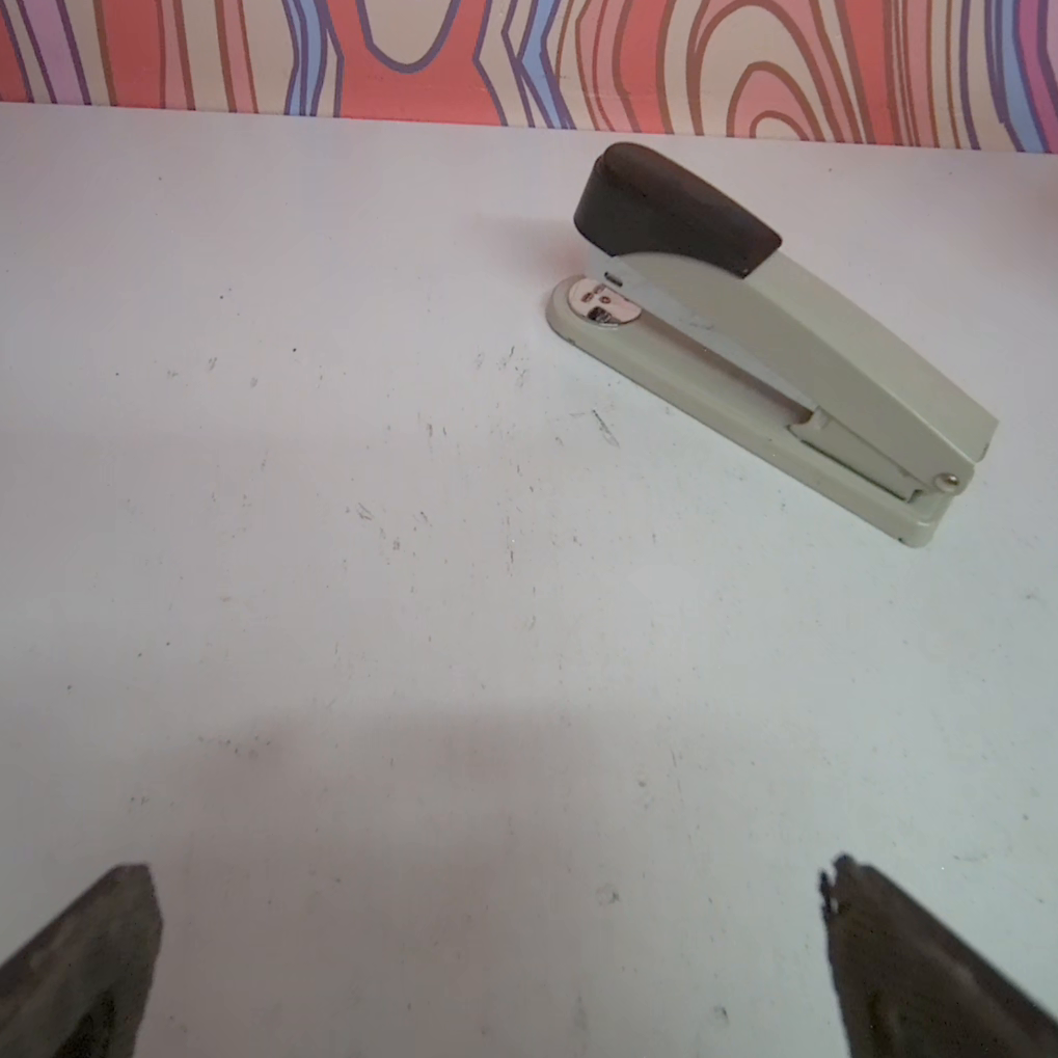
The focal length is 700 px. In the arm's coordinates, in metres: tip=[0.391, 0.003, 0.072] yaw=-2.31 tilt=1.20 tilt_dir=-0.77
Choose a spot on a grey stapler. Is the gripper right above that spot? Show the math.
Grey stapler: at (693, 308)
Spot straight below the gripper: (466, 990)
Error right in the picture: about 0.068 m
Error up in the picture: about 0.167 m
Picture right, in the arm's axes = (cos(yaw), sin(yaw)) = (cos(-2.31), sin(-2.31)) = (-0.674, -0.739)
Picture up, in the arm's axes = (-sin(yaw), cos(yaw)) = (0.739, -0.674)
Move = error right * picture right + error up * picture up = 0.068 * (-0.674, -0.739) + 0.167 * (0.739, -0.674) = (0.078, -0.163) m
Target = tip + move = (0.391, 0.003) + (0.078, -0.163) = (0.469, -0.160) m
Distance to move = sqrt(0.078^2 + (-0.163)^2) = 0.181 m
Lined up (within 0.02 m)? 0.181 >= 0.02, so no
